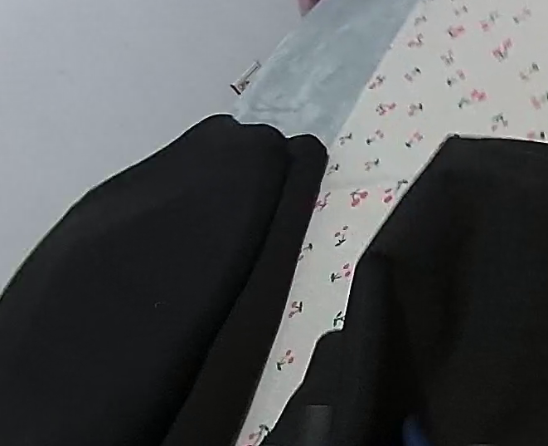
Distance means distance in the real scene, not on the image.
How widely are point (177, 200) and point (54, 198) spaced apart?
76.8 centimetres

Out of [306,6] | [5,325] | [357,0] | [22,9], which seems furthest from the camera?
[22,9]

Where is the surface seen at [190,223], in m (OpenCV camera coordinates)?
(-0.049, 0.000, 0.354)

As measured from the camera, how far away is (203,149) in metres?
0.41

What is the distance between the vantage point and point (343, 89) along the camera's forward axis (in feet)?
1.47

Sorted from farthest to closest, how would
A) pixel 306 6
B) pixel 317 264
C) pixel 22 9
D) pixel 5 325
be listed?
1. pixel 22 9
2. pixel 306 6
3. pixel 5 325
4. pixel 317 264

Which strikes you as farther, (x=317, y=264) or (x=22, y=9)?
(x=22, y=9)

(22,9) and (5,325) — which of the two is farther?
(22,9)

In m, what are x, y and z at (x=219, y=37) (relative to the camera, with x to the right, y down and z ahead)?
(-0.114, -0.364, 1.170)

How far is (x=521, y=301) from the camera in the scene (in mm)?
191

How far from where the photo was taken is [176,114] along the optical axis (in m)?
1.14

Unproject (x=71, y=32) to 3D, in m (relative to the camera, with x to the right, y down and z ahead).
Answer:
(-0.382, -0.353, 1.058)

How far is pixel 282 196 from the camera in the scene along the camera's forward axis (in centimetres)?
36.5

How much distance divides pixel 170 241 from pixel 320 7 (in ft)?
1.22

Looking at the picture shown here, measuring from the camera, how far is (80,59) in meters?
1.07

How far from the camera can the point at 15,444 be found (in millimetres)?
301

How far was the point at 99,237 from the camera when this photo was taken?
40.8 cm

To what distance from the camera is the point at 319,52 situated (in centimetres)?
53.1

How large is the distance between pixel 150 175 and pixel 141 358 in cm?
18.3

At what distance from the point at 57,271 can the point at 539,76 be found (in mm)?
328

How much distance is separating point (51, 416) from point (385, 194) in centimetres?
21.1

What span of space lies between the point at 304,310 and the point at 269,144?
0.12 meters
